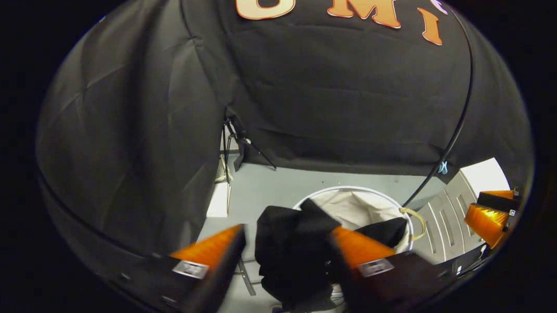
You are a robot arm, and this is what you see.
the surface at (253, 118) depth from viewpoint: 86.8 cm.
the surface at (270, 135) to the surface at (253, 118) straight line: 14.7 cm.
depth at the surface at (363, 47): 48.8 cm.
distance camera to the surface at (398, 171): 90.1 cm.
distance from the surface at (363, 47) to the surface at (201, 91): 80.9 cm.
